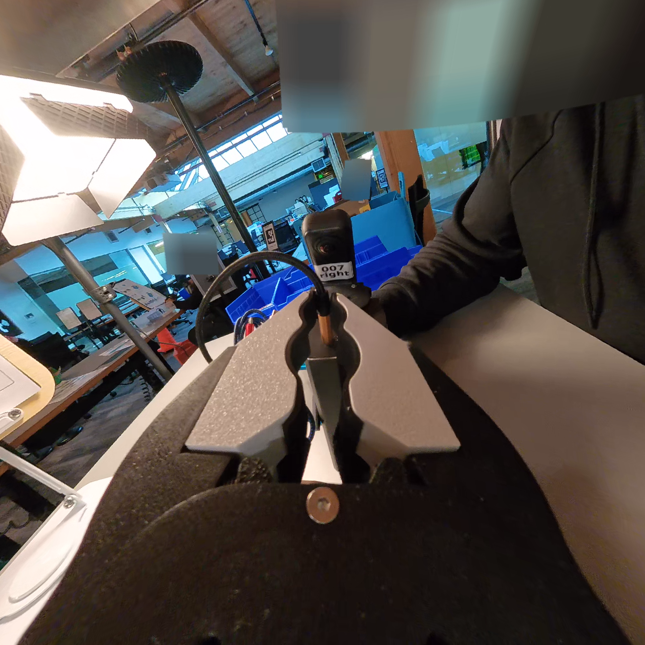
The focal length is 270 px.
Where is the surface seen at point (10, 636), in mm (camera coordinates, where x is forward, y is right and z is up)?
(259, -298, -300)

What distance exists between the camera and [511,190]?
1.066 feet

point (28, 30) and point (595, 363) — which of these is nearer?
point (595, 363)

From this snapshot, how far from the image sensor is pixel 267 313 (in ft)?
1.92

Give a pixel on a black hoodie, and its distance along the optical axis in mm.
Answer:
(572, 216), 264 mm

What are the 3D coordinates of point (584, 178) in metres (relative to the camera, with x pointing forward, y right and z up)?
(0.244, 0.237, 0.130)

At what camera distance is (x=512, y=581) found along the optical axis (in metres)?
0.04

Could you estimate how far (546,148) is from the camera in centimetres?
27.2

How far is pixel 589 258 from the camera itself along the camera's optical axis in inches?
10.13

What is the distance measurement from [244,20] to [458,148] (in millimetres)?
3270

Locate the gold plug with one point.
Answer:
(326, 328)

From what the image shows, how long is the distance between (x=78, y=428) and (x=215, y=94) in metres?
5.48

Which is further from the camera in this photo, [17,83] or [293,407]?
[17,83]

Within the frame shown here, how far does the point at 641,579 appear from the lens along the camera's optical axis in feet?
0.48

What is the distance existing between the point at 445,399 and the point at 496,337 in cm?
33.4

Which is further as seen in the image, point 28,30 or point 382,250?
point 28,30

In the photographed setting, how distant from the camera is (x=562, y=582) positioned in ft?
0.15

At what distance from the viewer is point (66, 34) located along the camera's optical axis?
1552mm

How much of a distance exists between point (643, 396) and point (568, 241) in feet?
0.51
